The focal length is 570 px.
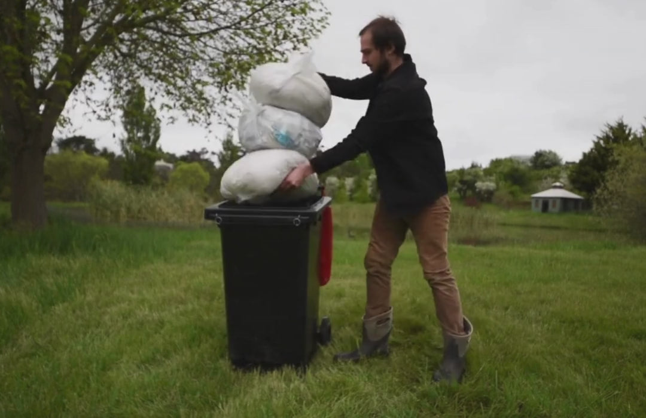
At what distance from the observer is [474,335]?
3480 millimetres

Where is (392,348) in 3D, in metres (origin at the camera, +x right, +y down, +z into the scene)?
(0.41, 0.82, 3.37)

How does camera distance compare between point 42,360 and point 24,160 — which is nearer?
point 42,360

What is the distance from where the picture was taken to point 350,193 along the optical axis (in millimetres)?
26469

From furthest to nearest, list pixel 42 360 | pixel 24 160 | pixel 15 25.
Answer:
pixel 24 160 → pixel 15 25 → pixel 42 360

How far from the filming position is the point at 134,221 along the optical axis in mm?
12547

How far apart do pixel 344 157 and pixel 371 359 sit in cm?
116

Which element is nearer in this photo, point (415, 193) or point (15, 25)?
point (415, 193)

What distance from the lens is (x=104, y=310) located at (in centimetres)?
432

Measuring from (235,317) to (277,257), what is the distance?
0.44 meters

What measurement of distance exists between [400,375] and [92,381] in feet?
5.36

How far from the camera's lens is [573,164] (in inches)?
899

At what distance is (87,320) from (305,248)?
2096 mm

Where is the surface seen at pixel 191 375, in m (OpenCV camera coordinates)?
(-0.70, 0.88, 3.04)

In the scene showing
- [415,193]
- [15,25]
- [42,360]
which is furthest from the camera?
[15,25]

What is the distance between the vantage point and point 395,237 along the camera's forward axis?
10.4 feet

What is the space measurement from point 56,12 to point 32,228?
295 centimetres

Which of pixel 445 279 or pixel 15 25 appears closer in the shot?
pixel 445 279

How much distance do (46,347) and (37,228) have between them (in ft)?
16.1

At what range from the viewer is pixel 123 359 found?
332cm

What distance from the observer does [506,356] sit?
10.3 ft

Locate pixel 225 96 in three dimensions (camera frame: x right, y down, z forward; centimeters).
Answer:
(-158, -182, 923)

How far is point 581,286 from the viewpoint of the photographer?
5.27 m
